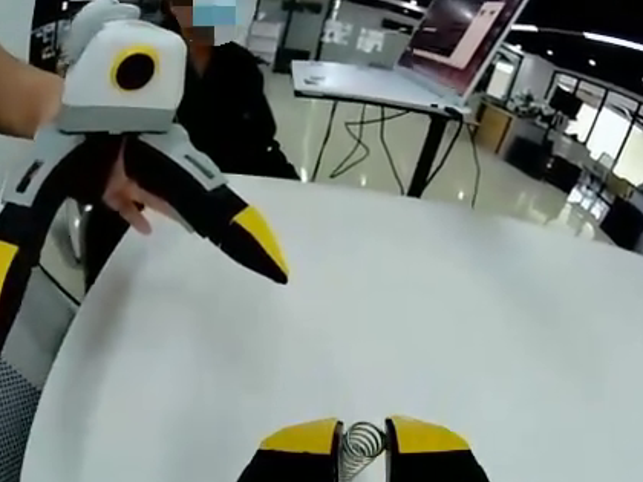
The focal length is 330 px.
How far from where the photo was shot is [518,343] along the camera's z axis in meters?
0.26

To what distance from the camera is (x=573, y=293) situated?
1.164 ft

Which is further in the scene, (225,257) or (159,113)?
(225,257)

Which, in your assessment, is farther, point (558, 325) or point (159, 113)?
point (558, 325)

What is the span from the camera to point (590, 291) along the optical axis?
36.8 cm

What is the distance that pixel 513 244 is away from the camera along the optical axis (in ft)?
1.42

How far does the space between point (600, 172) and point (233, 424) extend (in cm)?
566.1

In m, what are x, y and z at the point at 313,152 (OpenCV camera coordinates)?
(-0.078, -0.742, 2.640)

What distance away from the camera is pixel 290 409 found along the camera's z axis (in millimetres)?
184

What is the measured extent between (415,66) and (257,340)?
608mm

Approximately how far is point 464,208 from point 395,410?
1.297 ft

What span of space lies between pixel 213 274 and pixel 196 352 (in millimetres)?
85

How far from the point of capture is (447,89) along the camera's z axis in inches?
17.98

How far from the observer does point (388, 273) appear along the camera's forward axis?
1.048 ft

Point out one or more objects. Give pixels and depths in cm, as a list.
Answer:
- spring [366,456]: 10.4 cm

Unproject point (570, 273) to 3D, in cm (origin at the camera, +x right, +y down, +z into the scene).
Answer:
(38.9, 3.9, 40.0)

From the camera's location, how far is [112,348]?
195 millimetres

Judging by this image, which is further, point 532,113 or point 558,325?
point 532,113
